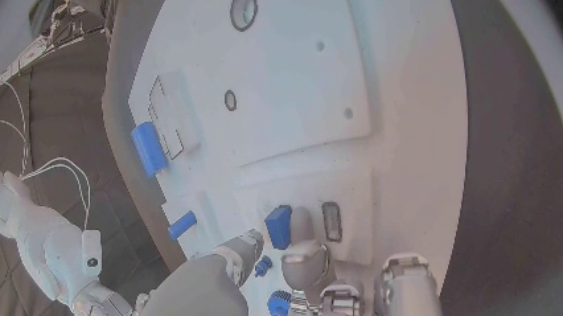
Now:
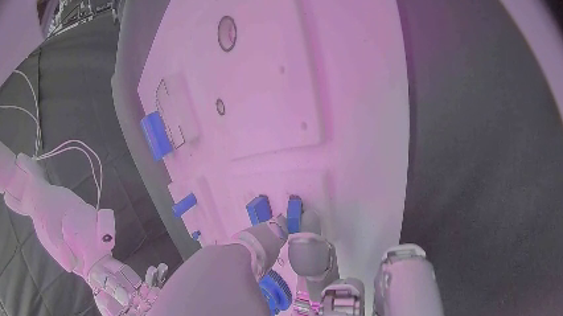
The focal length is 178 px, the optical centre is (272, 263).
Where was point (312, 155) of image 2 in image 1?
[354, 151]
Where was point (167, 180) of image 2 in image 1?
[160, 199]
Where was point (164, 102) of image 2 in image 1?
[159, 105]
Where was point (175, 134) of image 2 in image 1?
[171, 142]
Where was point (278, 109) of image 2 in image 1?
[312, 94]
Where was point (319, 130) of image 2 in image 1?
[368, 119]
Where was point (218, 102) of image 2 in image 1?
[228, 95]
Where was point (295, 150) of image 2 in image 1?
[331, 146]
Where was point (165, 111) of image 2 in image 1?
[160, 117]
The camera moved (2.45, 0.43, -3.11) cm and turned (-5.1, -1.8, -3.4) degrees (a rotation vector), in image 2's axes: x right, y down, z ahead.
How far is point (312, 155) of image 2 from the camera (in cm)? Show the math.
Same point in image 1: (354, 151)
Lens distortion: too large to triangulate
Estimated depth ≈ 11.1 cm
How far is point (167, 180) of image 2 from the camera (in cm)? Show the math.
Same point in image 1: (160, 199)
Lens distortion: too large to triangulate
Estimated depth ≈ 35.9 cm
